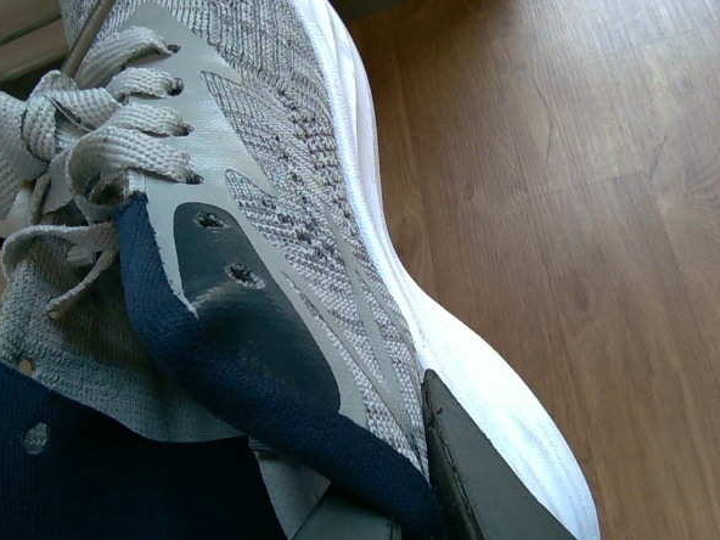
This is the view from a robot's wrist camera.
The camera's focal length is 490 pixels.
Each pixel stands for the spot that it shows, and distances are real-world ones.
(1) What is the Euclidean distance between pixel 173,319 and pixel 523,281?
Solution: Around 48.0 cm
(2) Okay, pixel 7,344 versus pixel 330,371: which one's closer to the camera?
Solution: Pixel 330,371
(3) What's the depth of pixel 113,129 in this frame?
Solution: Around 8.4 cm
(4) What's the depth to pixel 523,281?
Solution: Around 50.1 cm
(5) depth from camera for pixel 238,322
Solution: Around 6.5 cm
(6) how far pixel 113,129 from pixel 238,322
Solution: Around 4.5 cm
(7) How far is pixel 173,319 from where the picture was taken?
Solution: Around 6.2 cm
